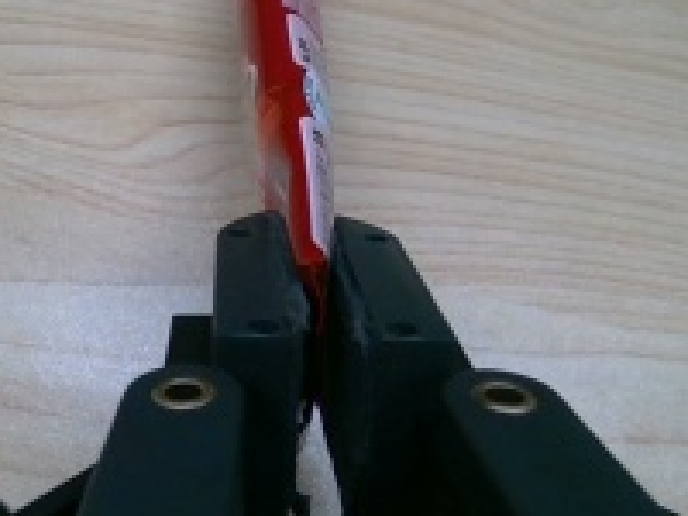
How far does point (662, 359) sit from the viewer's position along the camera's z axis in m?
0.14

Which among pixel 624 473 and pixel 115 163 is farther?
pixel 115 163

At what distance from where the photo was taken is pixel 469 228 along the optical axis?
15.2 centimetres

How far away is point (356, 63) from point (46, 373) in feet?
0.32

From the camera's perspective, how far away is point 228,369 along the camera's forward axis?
0.254 ft

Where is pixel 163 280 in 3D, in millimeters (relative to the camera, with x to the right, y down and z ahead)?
(-33, 4, 133)

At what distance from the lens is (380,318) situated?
0.08 metres

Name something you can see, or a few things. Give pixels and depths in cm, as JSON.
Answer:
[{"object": "red packet", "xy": [287, 32], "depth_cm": 12.0}]

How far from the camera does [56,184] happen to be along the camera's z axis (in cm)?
14.0

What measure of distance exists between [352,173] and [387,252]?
0.06 metres

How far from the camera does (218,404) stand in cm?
6.9

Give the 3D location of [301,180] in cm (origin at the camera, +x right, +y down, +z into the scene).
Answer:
(-0.6, -1.0, 10.1)

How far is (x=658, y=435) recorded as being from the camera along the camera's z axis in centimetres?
13.6

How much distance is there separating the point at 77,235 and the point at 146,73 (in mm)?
44

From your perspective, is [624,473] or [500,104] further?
[500,104]

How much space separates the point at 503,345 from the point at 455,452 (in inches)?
2.83

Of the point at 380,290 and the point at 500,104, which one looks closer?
the point at 380,290

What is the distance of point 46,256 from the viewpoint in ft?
0.43
